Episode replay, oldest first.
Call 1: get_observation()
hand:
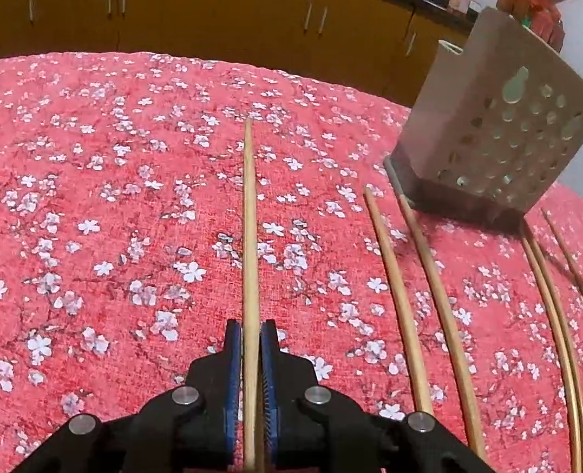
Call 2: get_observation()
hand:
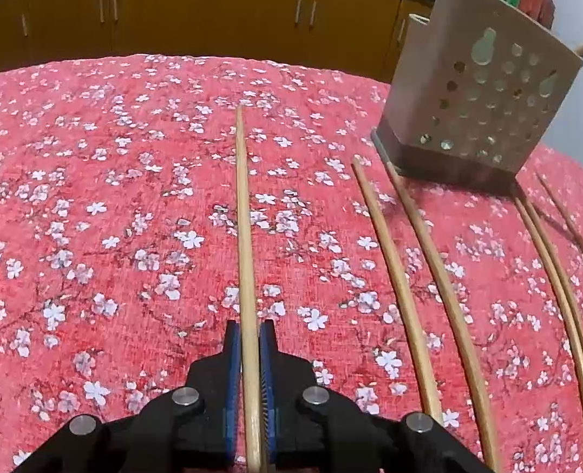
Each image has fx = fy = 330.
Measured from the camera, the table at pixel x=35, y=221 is 142 mm away.
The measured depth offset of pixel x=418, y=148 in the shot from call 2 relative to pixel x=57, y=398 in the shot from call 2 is 124 mm.
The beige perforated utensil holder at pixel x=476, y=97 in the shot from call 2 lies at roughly 183 mm from the camera.
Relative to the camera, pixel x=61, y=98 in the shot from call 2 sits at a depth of 230 mm.
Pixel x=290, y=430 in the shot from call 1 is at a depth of 66 mm.
